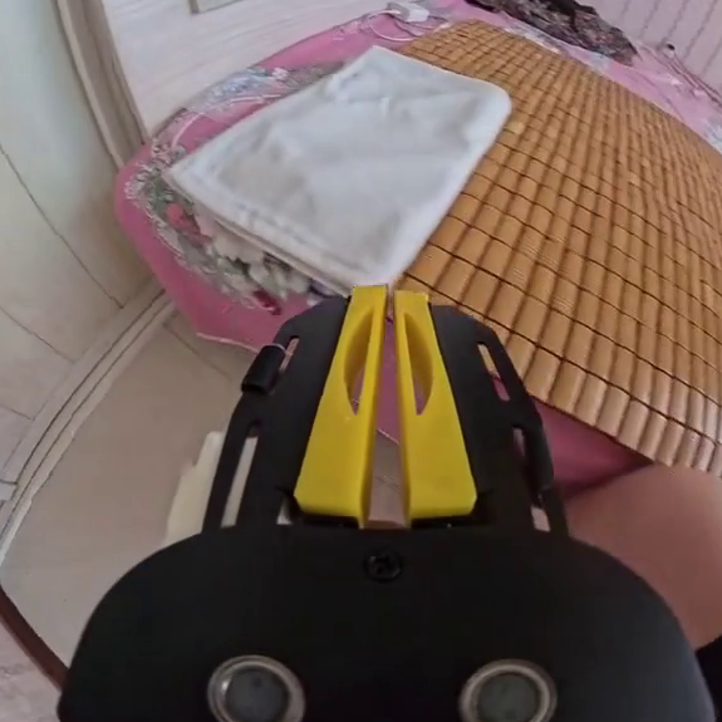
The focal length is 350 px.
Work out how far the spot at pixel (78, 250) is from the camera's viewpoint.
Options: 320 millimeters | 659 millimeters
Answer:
659 millimeters
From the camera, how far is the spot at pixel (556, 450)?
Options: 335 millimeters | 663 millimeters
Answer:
335 millimeters
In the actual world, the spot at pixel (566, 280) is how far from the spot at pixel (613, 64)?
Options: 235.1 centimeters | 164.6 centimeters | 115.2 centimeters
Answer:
115.2 centimeters
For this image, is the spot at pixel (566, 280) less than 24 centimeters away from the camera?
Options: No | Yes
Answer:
No
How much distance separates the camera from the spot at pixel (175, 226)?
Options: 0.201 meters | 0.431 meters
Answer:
0.431 meters
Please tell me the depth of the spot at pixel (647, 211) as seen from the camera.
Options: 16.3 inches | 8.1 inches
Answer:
16.3 inches
